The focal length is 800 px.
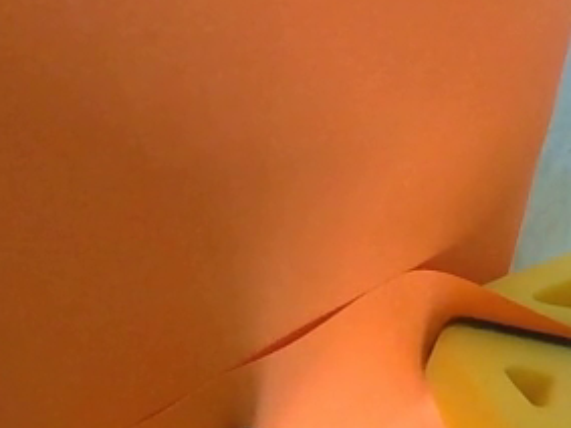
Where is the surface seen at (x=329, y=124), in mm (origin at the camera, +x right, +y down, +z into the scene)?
(4, -9, 77)

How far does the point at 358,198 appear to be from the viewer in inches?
3.36

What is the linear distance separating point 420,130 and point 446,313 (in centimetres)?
3.1

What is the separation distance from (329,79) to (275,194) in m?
0.012

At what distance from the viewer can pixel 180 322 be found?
7.6 cm

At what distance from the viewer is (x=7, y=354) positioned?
64 mm

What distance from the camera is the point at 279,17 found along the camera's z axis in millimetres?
66

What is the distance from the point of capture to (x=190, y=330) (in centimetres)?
7.8

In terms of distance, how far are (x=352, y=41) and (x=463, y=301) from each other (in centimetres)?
4.6

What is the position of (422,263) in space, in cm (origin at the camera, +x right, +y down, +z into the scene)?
(1.7, 0.6, 10.1)

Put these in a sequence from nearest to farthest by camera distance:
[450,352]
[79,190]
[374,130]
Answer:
[79,190] < [374,130] < [450,352]

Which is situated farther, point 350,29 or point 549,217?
point 549,217

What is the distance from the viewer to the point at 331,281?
9.0 centimetres

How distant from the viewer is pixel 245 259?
0.078 meters

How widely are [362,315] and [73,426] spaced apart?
0.038m

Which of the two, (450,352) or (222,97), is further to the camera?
(450,352)

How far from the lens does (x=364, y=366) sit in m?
0.103

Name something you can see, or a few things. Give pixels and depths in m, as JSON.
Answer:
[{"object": "sheet", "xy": [116, 55], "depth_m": 0.058}]
